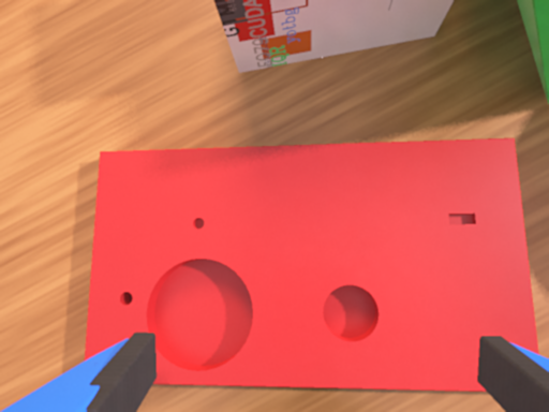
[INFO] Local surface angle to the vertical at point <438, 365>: 90 deg
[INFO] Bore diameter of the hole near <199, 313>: 5 centimeters
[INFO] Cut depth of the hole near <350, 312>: 1 centimeter
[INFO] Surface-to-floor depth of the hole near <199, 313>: 1 centimeter
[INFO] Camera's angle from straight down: 11 deg
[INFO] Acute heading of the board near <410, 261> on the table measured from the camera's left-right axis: 0 deg
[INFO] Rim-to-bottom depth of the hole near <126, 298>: 1 centimeter
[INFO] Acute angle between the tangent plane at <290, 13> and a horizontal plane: 90 deg
